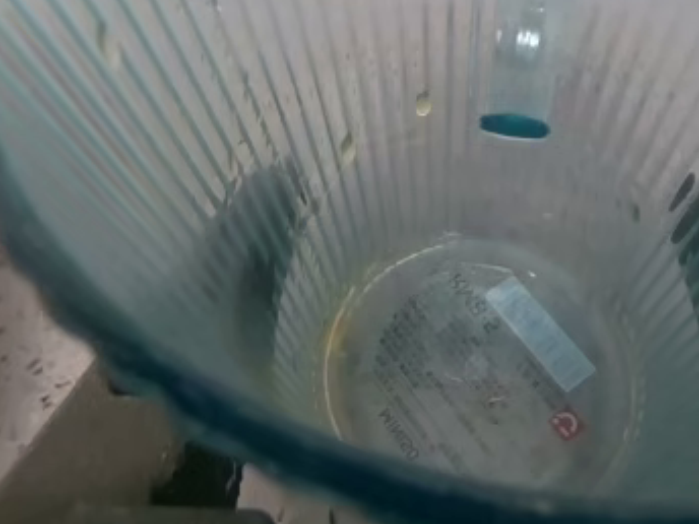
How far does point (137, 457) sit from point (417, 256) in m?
0.09

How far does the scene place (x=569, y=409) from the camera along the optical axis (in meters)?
0.14

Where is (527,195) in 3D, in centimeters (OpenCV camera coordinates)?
(4.2, -1.6, 15.2)

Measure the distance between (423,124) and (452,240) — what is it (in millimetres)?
28

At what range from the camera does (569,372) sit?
141 millimetres

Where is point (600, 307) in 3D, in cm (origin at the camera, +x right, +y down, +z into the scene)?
(5.8, 1.1, 14.6)

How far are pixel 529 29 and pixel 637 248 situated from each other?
0.178 ft

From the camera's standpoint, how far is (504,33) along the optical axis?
0.14 meters

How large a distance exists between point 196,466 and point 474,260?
3.57 inches

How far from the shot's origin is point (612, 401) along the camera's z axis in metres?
0.14

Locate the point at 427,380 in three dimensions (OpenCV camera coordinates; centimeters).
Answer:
(1.7, 2.6, 14.3)

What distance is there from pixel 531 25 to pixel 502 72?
1.2 centimetres

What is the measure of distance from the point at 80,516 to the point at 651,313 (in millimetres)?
117

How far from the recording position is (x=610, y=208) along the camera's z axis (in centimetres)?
14.4

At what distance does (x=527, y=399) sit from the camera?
13.9 centimetres

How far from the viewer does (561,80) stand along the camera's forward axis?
0.14 m

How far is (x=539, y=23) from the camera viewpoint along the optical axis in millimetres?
138

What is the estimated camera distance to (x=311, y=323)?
144 millimetres
